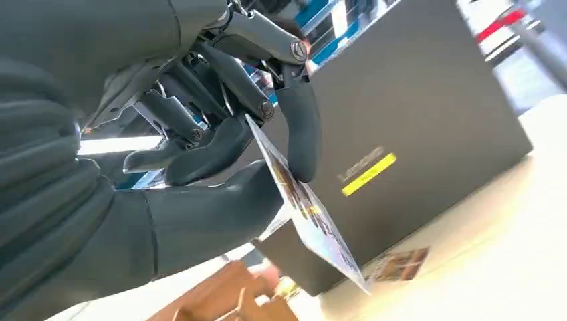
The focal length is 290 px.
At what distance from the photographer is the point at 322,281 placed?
1.339ft

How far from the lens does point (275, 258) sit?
1.273ft

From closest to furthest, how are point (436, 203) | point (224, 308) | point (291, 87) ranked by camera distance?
point (291, 87) < point (224, 308) < point (436, 203)

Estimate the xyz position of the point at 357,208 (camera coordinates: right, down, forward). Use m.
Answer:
(0.088, 0.060, 0.367)

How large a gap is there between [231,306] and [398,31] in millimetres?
322

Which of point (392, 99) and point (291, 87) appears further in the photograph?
point (392, 99)

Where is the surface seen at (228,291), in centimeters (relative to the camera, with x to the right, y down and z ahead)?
(-5.8, 12.4, 27.4)

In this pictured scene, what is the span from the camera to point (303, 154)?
0.460 ft

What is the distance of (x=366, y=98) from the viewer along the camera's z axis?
0.316m

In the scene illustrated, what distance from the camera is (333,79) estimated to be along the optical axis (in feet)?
1.006

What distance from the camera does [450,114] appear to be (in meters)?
0.325

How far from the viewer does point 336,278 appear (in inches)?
16.03

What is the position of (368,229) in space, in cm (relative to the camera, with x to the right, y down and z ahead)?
(10.6, 8.9, 37.9)

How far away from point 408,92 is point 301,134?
0.224 m

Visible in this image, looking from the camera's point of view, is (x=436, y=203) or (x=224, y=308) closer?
(x=224, y=308)

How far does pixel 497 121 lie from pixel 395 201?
0.490ft

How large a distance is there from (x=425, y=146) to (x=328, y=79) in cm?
14.3

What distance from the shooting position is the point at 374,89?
312 mm

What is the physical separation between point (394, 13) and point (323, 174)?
187 mm

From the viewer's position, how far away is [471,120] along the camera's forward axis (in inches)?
12.94

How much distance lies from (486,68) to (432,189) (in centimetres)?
15.0

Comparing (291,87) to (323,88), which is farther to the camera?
(323,88)

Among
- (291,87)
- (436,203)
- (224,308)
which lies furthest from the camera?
(436,203)
